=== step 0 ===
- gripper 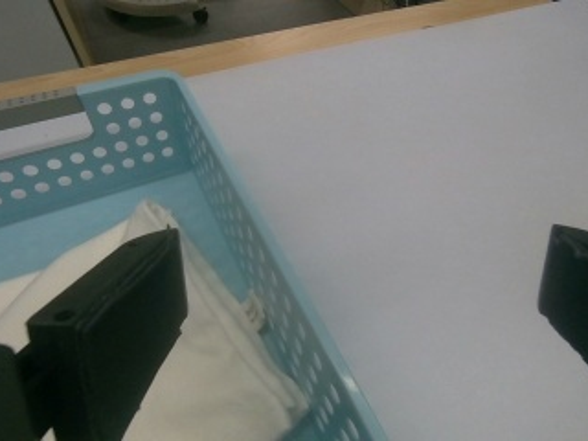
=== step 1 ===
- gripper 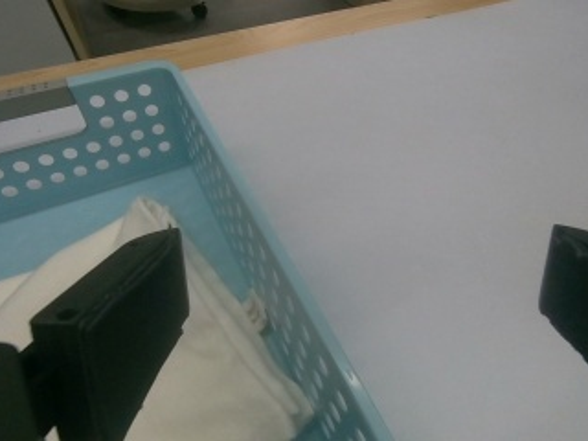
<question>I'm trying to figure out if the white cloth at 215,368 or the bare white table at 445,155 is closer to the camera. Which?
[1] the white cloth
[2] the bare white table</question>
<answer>1</answer>
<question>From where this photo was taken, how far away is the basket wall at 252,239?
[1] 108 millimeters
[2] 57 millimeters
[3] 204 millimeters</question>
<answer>3</answer>
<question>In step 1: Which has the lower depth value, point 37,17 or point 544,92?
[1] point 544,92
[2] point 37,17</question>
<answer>1</answer>
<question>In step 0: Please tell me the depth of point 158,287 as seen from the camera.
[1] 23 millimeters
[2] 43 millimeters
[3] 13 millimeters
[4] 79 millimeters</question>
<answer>4</answer>
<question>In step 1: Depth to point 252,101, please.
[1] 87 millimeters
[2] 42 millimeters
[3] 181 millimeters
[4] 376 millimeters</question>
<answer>4</answer>
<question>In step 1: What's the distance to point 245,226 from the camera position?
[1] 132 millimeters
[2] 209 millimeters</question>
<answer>2</answer>
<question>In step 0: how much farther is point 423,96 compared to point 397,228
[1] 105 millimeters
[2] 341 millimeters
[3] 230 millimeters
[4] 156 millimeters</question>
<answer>1</answer>
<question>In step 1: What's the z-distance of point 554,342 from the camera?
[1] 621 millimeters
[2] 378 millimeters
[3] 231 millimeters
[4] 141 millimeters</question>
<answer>3</answer>
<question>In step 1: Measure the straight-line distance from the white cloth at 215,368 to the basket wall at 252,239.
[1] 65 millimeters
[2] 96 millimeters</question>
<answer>1</answer>
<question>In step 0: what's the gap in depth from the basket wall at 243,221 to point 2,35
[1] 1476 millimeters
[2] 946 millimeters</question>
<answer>2</answer>
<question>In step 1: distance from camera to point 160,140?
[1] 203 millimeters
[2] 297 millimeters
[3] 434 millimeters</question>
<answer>2</answer>
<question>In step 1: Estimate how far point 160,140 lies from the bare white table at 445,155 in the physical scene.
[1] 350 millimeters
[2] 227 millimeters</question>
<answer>2</answer>
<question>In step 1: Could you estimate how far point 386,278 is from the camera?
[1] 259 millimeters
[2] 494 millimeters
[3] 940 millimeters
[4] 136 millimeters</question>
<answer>1</answer>
